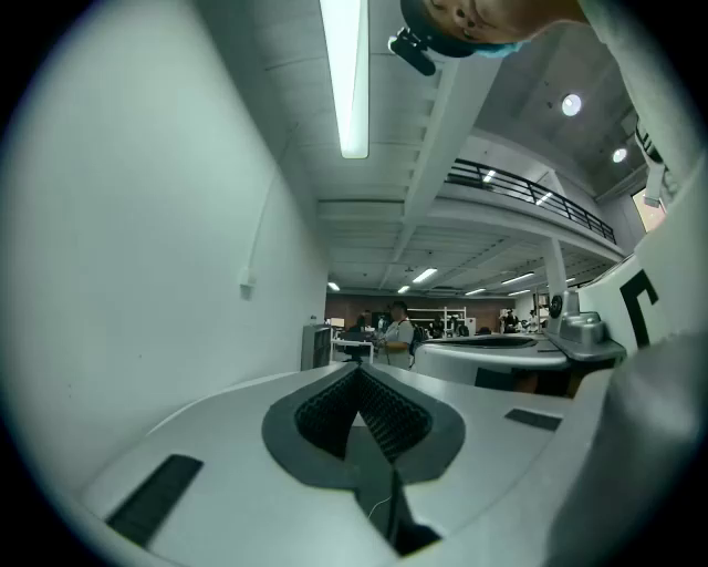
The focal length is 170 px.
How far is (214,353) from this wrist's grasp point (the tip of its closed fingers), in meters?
0.836

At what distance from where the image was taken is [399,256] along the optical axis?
335.6cm

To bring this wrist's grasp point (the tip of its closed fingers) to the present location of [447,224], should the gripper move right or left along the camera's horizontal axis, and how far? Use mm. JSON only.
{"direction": "right", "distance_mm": 1163}

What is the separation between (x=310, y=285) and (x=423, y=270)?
2.699 meters

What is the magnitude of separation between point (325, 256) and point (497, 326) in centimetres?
517.7

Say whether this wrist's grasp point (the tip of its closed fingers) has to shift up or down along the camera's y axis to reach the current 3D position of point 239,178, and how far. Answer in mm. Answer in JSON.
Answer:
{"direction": "up", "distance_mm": 570}

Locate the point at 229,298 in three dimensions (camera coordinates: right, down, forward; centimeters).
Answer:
(-61.8, 8.0, 69.9)

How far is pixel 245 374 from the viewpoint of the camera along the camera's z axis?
775 mm

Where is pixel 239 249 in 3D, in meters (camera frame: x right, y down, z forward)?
(-0.600, -0.167, 0.749)

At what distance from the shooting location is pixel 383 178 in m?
1.583

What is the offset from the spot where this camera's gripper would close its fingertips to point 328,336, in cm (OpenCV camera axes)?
(-41.8, 73.7, 223.6)

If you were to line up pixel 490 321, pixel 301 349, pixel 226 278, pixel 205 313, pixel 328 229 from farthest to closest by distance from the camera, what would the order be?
1. pixel 490 321
2. pixel 328 229
3. pixel 301 349
4. pixel 226 278
5. pixel 205 313

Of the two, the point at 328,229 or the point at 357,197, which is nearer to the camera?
the point at 357,197

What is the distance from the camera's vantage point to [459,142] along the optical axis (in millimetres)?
862

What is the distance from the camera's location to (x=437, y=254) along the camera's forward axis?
10.940 ft

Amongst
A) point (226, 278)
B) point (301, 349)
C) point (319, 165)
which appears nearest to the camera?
point (226, 278)

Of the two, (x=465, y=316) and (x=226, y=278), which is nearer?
(x=226, y=278)

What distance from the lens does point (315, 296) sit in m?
2.188

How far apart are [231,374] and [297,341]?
91.4 centimetres

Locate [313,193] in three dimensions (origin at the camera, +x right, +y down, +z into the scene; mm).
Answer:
(-499, -1046, 1794)

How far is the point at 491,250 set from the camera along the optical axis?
274.7cm

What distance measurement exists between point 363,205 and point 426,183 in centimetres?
84.2

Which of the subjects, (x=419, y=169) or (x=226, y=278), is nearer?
(x=226, y=278)

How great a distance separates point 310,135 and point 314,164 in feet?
1.054

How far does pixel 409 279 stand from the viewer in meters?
4.060

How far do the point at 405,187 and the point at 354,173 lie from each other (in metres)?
0.589

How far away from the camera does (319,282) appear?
2.321m
